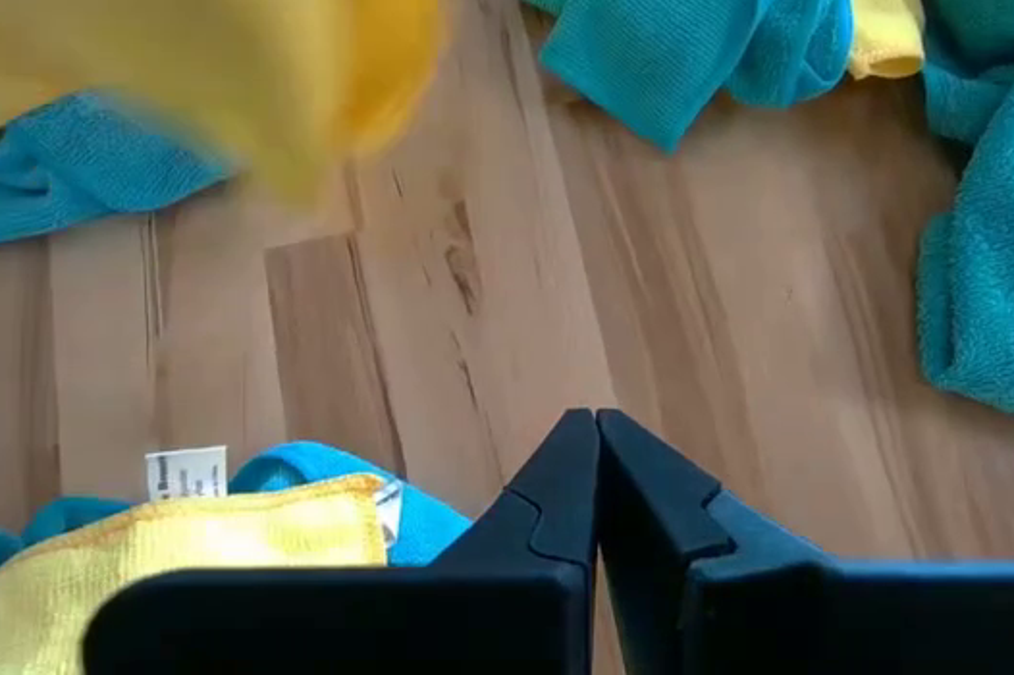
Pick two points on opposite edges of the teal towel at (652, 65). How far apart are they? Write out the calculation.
True size ≈ 12.0 cm
Endpoints: (546, 65), (845, 65)
Apparent size = 845 − 546 = 299 px
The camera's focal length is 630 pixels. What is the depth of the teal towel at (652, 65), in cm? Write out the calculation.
Distance from the camera = focal length × true size / apparent size = 630 × 12.0 / 299 = 25.3 cm
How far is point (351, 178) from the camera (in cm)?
27.4
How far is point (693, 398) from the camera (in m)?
0.256
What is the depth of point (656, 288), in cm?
26.6
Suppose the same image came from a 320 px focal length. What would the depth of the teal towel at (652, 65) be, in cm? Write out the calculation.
Distance from the camera = focal length × true size / apparent size = 320 × 12.0 / 299 = 12.8 cm
